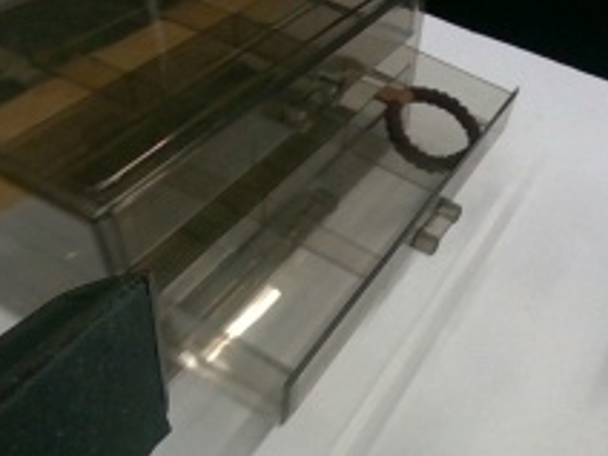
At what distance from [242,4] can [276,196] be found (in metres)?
0.171

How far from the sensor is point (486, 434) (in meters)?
0.263

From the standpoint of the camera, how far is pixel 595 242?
1.140 ft

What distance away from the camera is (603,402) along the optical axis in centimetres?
27.2

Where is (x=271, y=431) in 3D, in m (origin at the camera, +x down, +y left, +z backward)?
(0.087, 0.014, -0.266)

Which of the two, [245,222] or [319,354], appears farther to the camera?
[245,222]

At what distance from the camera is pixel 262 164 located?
28.2cm

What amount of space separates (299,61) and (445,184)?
85 mm

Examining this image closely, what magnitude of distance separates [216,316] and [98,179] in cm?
10.1

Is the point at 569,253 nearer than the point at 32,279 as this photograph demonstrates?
No

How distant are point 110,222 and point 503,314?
19.6 centimetres

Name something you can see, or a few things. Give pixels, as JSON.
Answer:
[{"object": "dark beaded bracelet", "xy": [428, 127]}]

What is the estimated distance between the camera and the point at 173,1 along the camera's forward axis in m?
0.377

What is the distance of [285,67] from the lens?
0.895 ft

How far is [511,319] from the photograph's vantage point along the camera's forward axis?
0.307m

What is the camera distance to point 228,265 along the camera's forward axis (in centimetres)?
28.9

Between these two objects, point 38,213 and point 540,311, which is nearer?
point 38,213

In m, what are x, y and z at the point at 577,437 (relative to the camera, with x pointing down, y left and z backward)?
(0.095, -0.123, -0.260)
